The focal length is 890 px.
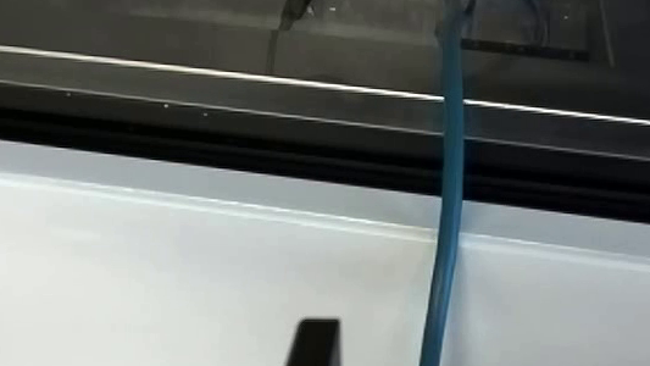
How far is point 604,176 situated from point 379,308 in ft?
0.40

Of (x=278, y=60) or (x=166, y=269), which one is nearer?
(x=166, y=269)

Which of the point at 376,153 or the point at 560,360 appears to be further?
the point at 376,153

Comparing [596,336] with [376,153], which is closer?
[596,336]

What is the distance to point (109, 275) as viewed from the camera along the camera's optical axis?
1.363 ft

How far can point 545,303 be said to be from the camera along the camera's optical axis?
0.37 m

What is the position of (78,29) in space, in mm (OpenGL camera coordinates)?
(-129, 80, -497)

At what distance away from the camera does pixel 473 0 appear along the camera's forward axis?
608 mm

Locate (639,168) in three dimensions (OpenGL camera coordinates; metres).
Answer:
(0.143, 0.007, -0.397)

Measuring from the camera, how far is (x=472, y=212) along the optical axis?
1.240ft

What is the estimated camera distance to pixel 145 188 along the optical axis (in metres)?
0.40

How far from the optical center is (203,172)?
411mm

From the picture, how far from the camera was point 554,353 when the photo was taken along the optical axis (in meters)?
0.38

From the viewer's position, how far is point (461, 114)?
0.38 meters

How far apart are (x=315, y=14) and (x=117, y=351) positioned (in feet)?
0.94

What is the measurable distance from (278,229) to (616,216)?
0.517ft

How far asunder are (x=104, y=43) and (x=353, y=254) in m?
0.19
